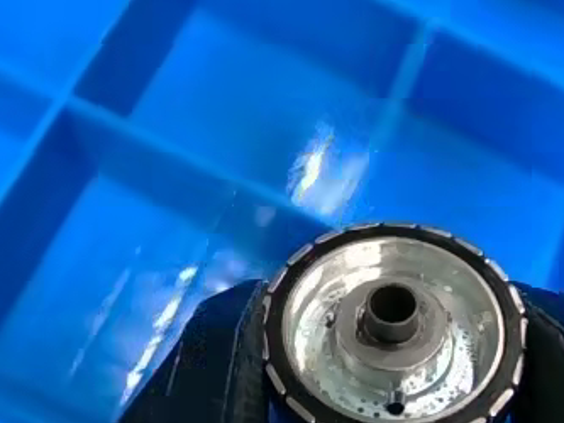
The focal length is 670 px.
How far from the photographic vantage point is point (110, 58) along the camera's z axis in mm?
126

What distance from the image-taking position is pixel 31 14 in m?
0.152

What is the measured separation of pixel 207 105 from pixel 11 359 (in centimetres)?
6.5

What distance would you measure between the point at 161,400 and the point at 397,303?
0.106 feet

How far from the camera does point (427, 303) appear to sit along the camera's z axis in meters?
0.084

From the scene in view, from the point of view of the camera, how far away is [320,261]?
0.093m

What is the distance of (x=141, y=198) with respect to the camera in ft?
0.452

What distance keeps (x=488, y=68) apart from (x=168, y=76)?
0.223 feet

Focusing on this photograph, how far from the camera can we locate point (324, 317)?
8.9 cm

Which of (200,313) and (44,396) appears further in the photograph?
(44,396)

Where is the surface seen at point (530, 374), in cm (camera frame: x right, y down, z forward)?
(3.2, 2.1, 8.4)

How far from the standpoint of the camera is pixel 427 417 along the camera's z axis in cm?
7.9

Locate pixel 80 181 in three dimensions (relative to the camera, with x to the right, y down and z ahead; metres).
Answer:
(-0.040, -0.006, 0.134)

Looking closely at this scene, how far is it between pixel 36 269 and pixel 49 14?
0.060 meters

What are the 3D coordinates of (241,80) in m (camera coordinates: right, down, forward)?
(-0.009, -0.029, 0.151)

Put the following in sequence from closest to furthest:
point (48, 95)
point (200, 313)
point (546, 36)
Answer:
point (200, 313) < point (48, 95) < point (546, 36)

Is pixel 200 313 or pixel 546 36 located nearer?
pixel 200 313

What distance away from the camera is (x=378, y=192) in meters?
0.144

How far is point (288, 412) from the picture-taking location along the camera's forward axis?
0.269ft

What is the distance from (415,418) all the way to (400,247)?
0.081 ft

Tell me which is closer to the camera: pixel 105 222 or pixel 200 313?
pixel 200 313

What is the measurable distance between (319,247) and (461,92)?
2.54 inches

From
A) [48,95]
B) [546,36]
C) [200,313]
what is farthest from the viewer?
[546,36]
